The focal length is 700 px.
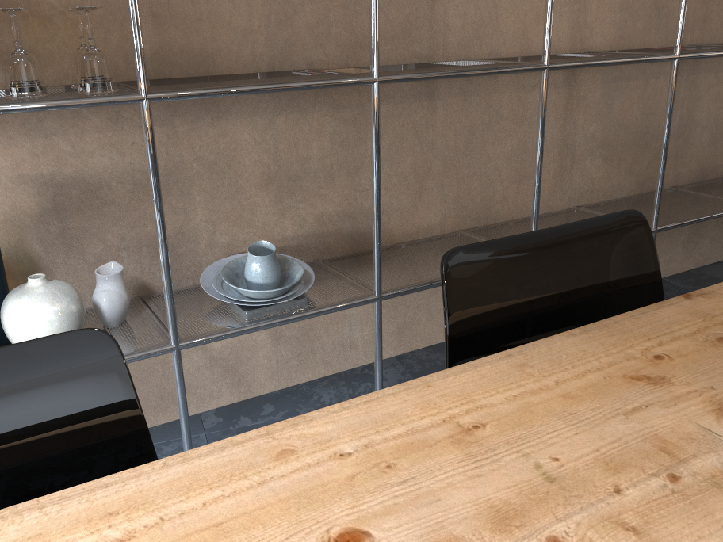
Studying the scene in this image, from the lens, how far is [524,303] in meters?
1.06

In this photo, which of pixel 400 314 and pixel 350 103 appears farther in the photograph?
pixel 400 314

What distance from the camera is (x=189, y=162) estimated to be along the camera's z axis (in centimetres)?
192

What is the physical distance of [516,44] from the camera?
2381 mm

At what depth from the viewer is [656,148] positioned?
2.90m

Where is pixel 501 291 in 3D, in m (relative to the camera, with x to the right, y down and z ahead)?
(0.21, 0.03, 1.04)

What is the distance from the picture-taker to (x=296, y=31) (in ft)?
6.47

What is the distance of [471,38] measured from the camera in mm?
2280

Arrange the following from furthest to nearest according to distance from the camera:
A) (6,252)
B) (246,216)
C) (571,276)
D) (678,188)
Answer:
1. (678,188)
2. (246,216)
3. (6,252)
4. (571,276)

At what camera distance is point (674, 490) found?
0.64 m

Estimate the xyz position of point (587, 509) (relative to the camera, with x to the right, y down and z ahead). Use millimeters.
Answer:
(198, 209, 618)

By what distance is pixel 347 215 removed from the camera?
2229 millimetres

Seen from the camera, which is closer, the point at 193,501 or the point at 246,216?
the point at 193,501

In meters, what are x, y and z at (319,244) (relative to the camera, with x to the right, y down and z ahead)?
(-0.13, -0.08, 2.21)

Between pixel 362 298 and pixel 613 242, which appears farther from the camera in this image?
pixel 362 298

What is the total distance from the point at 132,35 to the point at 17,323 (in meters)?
0.66

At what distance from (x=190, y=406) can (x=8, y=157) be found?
0.88 metres

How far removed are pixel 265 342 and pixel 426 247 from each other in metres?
0.61

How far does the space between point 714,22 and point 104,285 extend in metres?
2.57

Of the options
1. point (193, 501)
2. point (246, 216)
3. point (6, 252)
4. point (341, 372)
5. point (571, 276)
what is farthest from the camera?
point (341, 372)

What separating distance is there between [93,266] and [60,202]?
19 centimetres

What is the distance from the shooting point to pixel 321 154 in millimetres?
2120

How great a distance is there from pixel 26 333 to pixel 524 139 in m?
1.76
